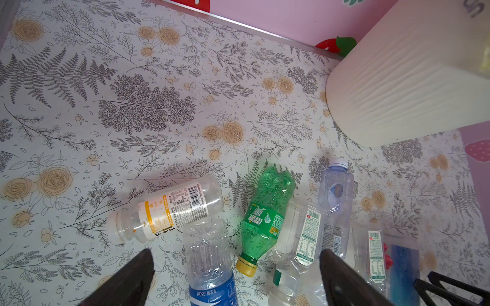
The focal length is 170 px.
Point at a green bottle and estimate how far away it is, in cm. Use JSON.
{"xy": [262, 220], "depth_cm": 25.4}
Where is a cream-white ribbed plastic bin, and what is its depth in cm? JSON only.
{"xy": [409, 85], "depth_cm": 26.5}
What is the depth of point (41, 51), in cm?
27.8
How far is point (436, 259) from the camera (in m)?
0.405
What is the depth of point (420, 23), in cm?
23.8
